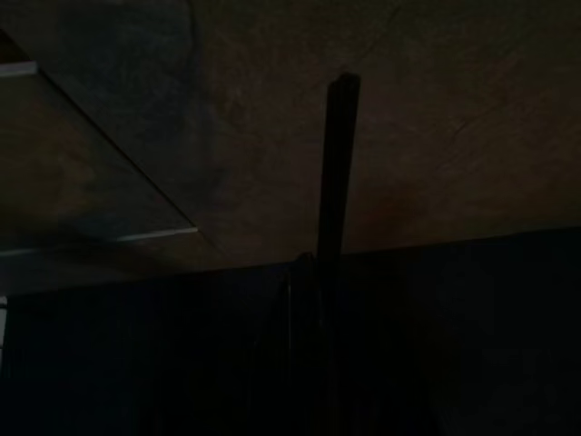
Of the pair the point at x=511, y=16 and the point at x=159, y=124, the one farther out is the point at x=159, y=124.
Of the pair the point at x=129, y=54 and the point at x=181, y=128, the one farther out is the point at x=181, y=128.
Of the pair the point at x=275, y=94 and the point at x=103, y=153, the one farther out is the point at x=103, y=153.
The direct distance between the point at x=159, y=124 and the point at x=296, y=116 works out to 78 mm.
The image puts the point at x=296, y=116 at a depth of 214 mm.
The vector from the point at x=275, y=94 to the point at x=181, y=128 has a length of 61 mm.
